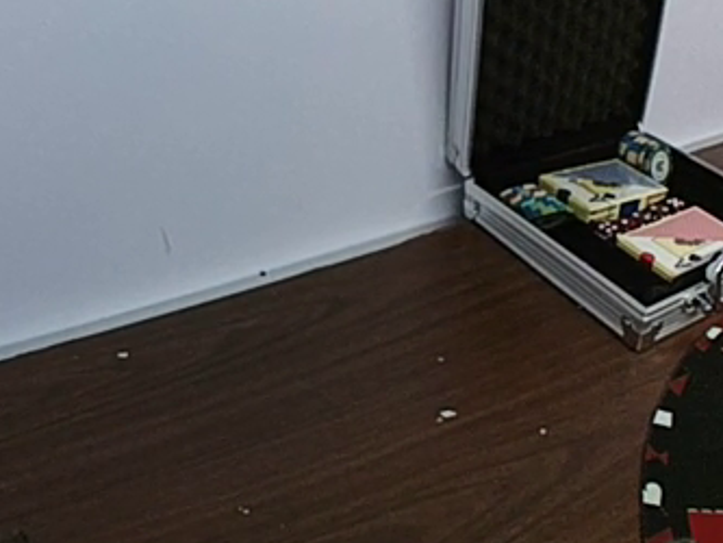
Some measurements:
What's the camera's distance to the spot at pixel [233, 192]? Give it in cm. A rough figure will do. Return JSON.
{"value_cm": 52}
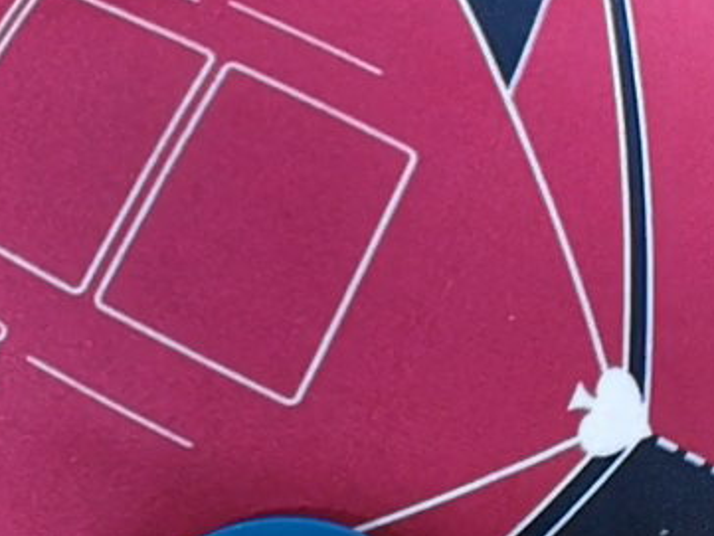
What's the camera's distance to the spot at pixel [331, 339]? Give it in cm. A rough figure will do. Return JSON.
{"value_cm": 10}
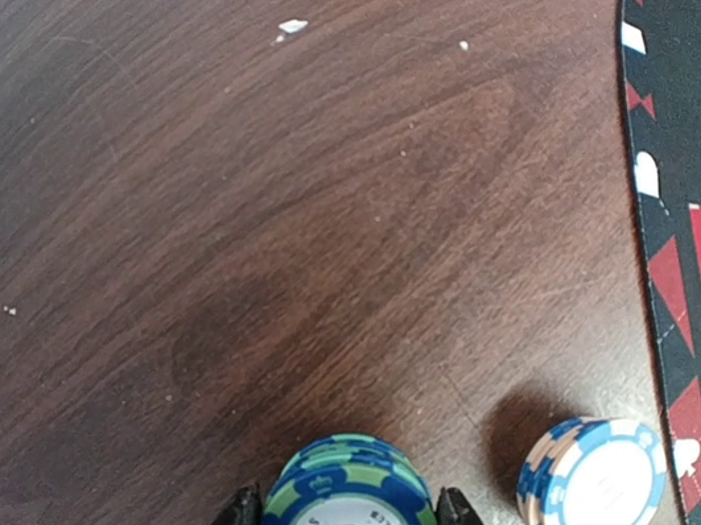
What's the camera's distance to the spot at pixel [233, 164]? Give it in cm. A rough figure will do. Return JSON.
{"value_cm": 12}
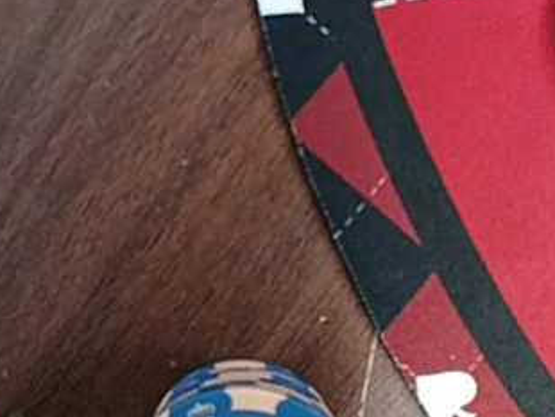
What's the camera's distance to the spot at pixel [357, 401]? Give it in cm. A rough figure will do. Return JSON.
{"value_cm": 12}
